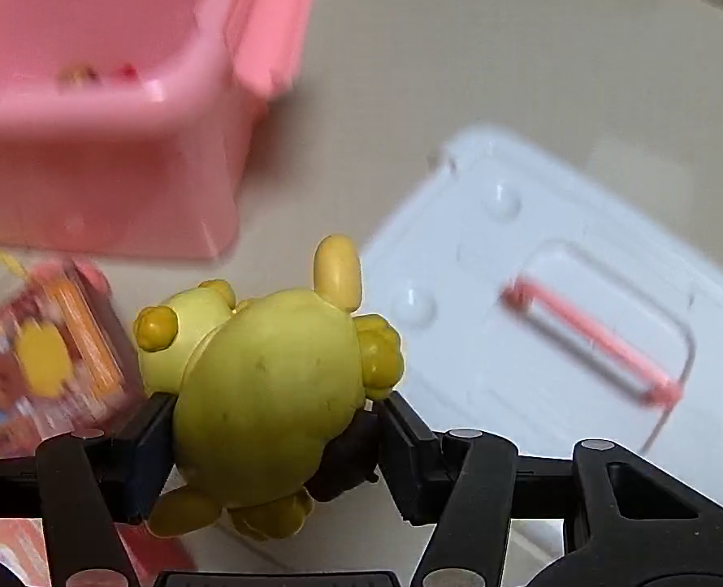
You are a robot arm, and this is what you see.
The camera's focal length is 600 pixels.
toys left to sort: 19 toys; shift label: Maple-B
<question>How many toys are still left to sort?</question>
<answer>There are 19 toys left to sort.</answer>
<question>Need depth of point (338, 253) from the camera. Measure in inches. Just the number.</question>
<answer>5.3</answer>
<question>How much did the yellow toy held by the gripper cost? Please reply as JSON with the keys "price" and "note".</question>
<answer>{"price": null, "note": "The photo can't show what the toy cost."}</answer>
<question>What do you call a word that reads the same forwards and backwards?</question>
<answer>A palindrome</answer>
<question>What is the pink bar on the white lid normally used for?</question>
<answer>Lifting or carrying by hand</answer>
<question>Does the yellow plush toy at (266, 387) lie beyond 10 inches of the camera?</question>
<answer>No</answer>
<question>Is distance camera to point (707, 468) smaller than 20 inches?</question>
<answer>Yes</answer>
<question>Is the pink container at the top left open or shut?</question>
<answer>The pink container is open at the top.</answer>
